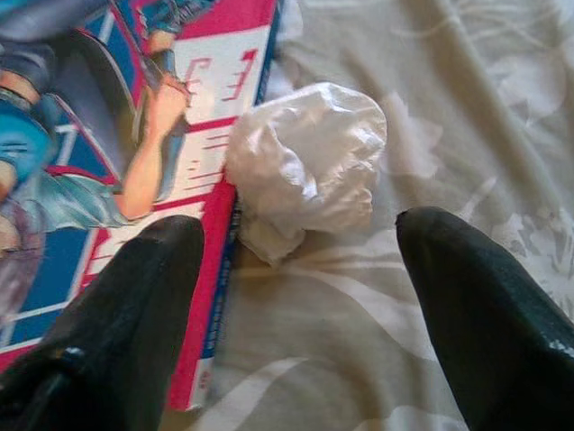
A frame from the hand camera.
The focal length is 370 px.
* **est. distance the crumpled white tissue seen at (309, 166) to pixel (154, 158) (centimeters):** 6.3
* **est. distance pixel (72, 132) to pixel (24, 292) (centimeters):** 6.3
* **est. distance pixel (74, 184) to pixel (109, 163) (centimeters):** 1.5
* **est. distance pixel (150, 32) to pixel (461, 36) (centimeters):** 14.6
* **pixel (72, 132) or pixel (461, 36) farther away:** pixel (461, 36)
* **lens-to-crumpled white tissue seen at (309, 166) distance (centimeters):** 12.5
